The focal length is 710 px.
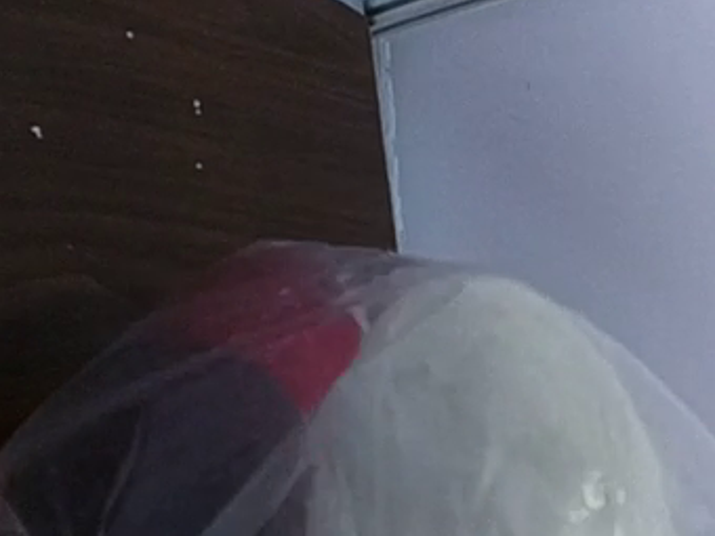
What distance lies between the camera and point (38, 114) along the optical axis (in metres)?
0.299

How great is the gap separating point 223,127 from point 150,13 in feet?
0.265

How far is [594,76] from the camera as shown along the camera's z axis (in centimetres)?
55.2

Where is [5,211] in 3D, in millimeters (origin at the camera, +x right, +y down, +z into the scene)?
(-149, -28, 277)

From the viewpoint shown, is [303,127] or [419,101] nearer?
[303,127]

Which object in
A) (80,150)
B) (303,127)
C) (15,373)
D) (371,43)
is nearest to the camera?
(15,373)

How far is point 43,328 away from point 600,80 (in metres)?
0.461

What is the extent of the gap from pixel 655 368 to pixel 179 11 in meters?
0.431

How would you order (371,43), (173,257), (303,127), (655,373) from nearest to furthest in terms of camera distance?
(173,257) → (303,127) → (655,373) → (371,43)

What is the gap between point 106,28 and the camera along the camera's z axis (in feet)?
1.116

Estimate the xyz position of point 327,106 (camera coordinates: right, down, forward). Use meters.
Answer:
(-0.024, -0.119, 0.514)

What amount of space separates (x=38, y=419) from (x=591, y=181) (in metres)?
0.449

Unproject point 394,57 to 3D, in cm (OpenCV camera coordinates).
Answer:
(3.0, -19.6, 64.3)

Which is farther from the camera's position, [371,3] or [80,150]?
[371,3]

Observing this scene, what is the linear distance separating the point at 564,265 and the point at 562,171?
7.9cm

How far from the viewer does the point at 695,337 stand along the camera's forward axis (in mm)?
508

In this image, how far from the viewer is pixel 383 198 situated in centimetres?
56.2

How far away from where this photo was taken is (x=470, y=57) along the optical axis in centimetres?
60.7

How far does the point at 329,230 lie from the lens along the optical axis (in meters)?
0.490

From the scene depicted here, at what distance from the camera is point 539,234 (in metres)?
0.575

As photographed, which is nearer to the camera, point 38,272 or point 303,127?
point 38,272

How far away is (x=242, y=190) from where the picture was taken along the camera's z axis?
416mm

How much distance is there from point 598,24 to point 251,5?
11.29 inches
